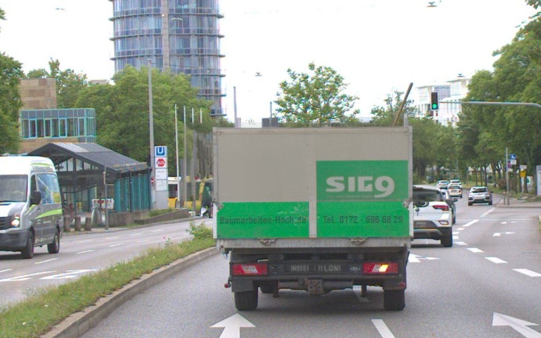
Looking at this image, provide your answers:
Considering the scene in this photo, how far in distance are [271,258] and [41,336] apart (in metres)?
5.18

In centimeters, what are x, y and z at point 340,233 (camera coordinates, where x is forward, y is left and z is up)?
(1858, -74, -68)

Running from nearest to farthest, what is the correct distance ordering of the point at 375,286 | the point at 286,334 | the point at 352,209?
1. the point at 286,334
2. the point at 352,209
3. the point at 375,286

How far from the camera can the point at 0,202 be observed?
43.3 meters

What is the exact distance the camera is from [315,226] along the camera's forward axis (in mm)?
18569

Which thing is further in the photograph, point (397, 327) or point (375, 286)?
point (375, 286)

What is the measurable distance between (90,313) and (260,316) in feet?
7.22

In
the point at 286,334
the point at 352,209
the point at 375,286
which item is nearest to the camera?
the point at 286,334

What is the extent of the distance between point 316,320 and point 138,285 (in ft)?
15.2

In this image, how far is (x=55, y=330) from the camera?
1568 centimetres

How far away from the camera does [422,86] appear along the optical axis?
18.1 m

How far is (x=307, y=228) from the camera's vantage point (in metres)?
18.6

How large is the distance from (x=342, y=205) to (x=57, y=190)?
85.1 ft

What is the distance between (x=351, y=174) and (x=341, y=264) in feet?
3.91

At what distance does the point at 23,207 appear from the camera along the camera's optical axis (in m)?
42.9

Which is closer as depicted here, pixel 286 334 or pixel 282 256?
pixel 286 334

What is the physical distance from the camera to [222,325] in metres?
18.8

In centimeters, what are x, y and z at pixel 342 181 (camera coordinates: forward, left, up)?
(1857, -76, -13)

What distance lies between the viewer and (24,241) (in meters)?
42.6

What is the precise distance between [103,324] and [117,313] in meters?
1.55

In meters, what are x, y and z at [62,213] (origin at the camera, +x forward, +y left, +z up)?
(45.13, 5.37, -1.16)

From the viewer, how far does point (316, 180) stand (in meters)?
18.6
